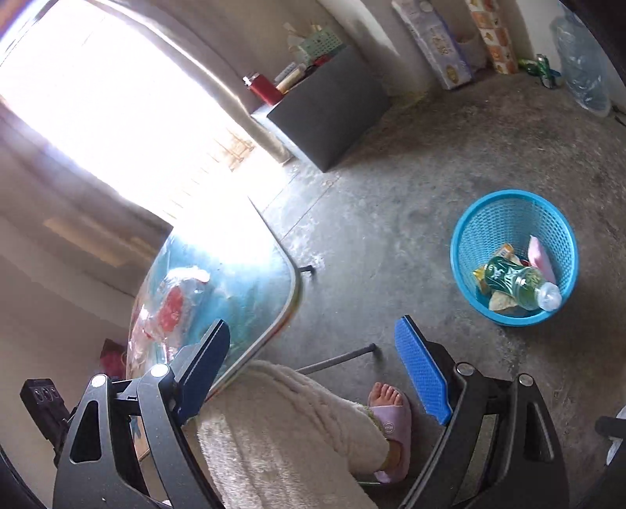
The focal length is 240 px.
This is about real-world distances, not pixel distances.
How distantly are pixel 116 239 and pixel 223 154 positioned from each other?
1370mm

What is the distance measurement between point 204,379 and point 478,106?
116.3cm

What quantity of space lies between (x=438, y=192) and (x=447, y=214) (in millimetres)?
91

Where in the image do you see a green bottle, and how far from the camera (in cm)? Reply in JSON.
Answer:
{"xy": [517, 280], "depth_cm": 28.4}

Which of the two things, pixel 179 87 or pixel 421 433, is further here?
pixel 179 87

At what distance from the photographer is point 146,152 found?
43.79 inches

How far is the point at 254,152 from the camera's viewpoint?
2.02 meters

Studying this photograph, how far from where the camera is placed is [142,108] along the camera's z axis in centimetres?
91.4

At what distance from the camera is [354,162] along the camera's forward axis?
3.288 ft

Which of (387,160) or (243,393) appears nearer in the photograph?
(243,393)

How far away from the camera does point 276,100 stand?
851mm

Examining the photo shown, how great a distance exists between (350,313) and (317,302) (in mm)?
144

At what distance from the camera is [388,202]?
78.6 centimetres

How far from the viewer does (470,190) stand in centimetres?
59.1

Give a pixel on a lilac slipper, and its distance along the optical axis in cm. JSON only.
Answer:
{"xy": [391, 414], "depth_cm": 42.9}

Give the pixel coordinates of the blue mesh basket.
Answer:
[470,235]

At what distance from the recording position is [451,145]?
69.6cm

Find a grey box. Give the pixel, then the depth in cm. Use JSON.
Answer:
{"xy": [324, 114], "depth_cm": 92.8}

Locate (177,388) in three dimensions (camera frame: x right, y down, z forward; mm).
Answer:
(-46, 45, 65)

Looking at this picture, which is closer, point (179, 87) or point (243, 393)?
point (243, 393)

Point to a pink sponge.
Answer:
(541, 258)

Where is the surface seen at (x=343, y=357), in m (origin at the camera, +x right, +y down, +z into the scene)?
(0.081, 0.241, 0.556)
